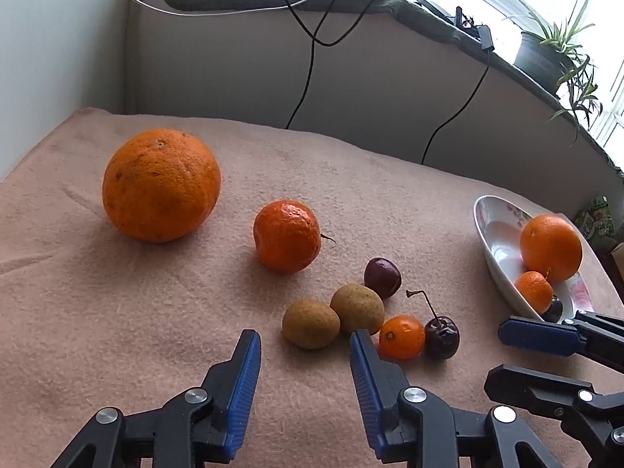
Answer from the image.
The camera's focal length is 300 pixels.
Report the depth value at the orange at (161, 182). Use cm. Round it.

about 14 centimetres

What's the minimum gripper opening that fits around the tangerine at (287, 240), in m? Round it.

about 0.04 metres

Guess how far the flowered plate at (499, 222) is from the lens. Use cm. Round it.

about 27 centimetres

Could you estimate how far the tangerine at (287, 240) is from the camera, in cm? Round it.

about 16 centimetres

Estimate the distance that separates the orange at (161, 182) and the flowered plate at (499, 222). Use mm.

about 302 millimetres

